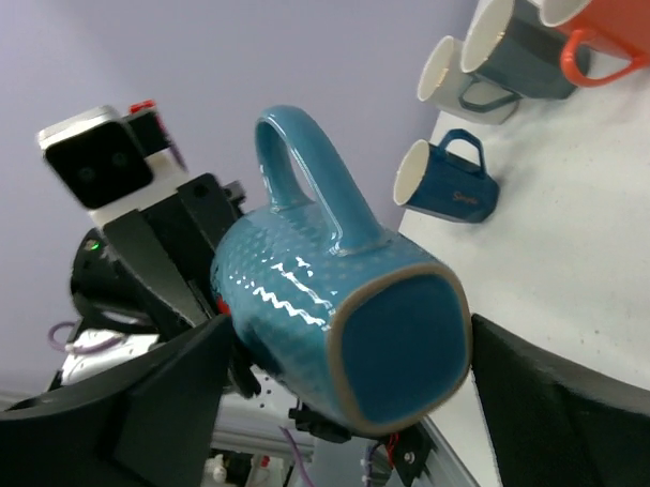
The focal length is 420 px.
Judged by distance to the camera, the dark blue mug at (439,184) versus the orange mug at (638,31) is farther.
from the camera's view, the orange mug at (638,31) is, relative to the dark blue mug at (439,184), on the right.
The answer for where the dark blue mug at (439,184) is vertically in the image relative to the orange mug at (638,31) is down.
